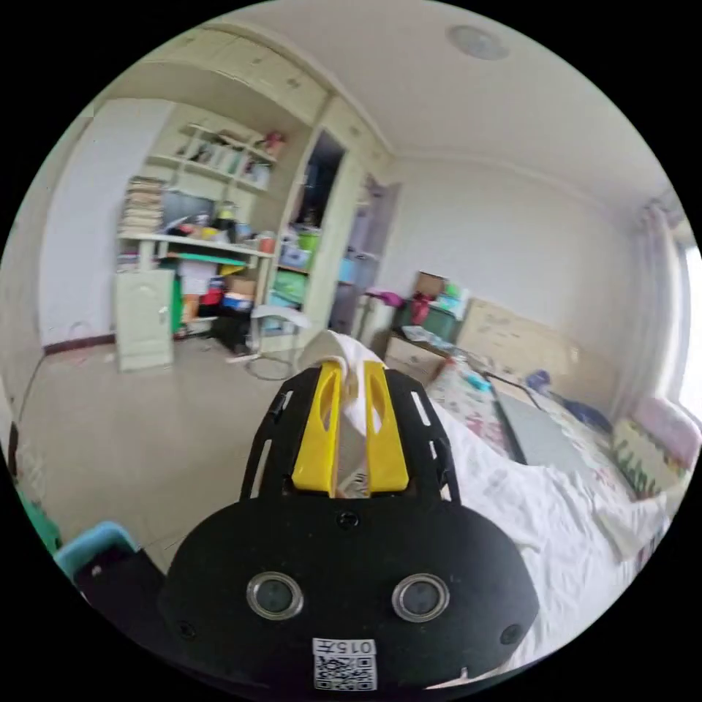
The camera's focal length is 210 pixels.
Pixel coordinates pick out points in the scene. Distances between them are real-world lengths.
The distance of pixel <509, 438> from pixel <518, 447> is about 3 inches.
Pixel <518, 447> lies at roughly 26 inches from the camera.
The picture puts pixel <501, 425> at a depth of 33 inches.
Pixel <509, 438> lies at roughly 29 inches from the camera.
